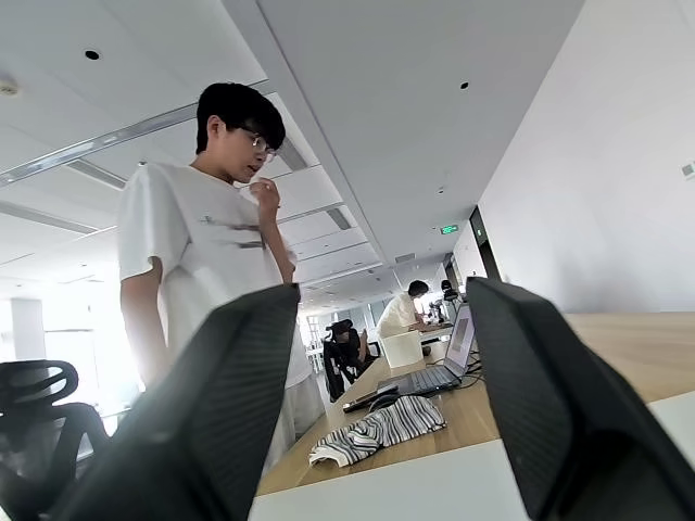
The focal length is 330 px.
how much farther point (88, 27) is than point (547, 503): 114.0 centimetres.
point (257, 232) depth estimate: 95.2 centimetres.
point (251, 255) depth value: 91.0 centimetres.
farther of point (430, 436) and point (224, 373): Point (430, 436).
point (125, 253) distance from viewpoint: 72.2 centimetres.
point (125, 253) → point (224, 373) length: 82.5 centimetres.
